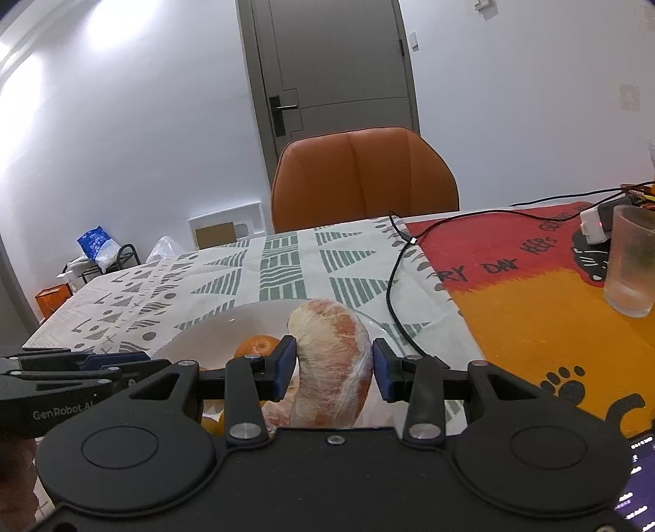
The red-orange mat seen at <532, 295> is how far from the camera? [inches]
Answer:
11.0 in
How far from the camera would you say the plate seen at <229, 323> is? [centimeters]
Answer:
25.7 cm
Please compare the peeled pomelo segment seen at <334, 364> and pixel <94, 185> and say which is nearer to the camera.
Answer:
the peeled pomelo segment seen at <334, 364>
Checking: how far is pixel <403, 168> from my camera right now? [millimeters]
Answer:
757 mm
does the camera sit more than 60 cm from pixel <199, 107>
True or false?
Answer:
true
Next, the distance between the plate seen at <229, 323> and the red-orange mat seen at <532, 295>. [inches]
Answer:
12.1 in
